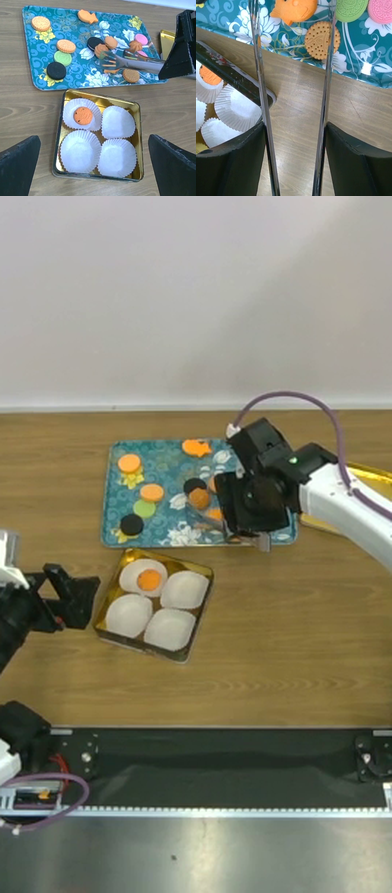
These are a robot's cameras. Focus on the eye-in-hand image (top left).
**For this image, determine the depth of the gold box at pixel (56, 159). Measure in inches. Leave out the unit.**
13.9

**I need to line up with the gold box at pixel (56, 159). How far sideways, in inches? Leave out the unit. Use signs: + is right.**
-2.8

